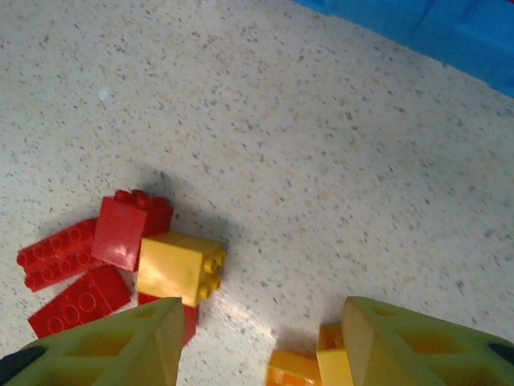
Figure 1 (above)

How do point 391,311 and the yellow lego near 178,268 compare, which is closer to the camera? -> point 391,311
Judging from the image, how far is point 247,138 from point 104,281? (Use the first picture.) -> 13.2 centimeters
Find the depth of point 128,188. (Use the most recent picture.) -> 21.6 centimeters
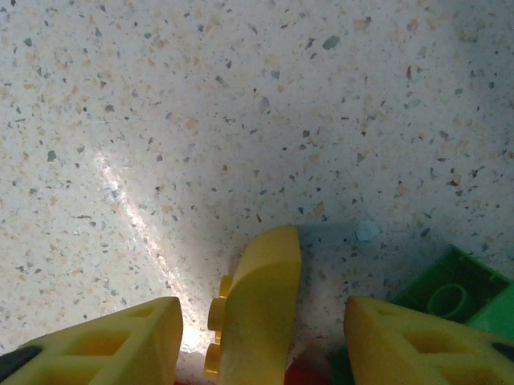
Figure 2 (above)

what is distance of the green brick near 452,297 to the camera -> 9.7 centimeters
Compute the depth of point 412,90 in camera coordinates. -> 10.0 centimeters
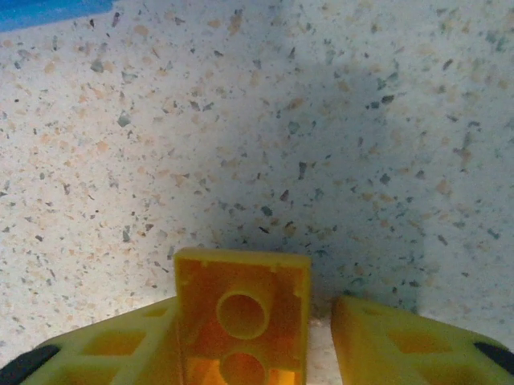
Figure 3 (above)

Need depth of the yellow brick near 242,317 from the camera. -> 7.8 centimeters
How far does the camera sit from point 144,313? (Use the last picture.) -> 7.8 centimeters
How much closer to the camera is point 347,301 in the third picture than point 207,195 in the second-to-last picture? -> 2.8 centimeters
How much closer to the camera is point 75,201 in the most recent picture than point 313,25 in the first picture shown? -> 8.0 centimeters
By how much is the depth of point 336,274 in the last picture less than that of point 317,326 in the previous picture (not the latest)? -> 2.8 centimeters
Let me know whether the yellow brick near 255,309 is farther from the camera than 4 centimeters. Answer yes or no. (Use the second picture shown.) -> yes
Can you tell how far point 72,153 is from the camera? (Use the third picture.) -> 10.0 centimeters
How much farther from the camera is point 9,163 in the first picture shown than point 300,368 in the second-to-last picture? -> 11.8 centimeters
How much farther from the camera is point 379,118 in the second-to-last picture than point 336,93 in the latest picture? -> 2.2 centimeters
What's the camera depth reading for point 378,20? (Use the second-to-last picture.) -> 9.7 centimeters
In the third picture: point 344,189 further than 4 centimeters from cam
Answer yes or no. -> yes
